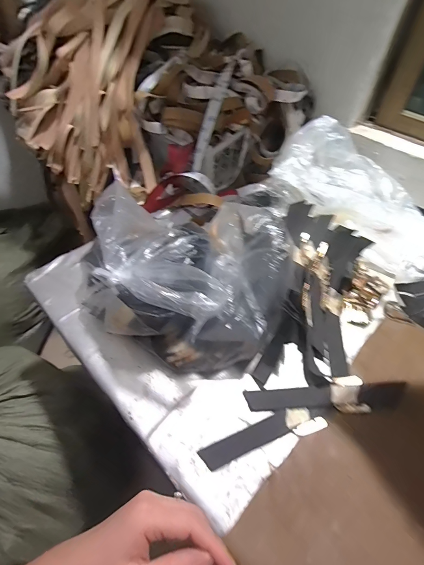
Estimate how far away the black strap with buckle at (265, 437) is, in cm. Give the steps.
Endpoints: (205, 465), (316, 410)
Actual span ~ 16.9 cm
Apparent span = sqrt((316 - 205)**2 + (465 - 410)**2) = 124 px
Focal length ~ 300 px
Distance = focal length * actual span / apparent span = 300 * 16.9 / 124 = 40.9 cm
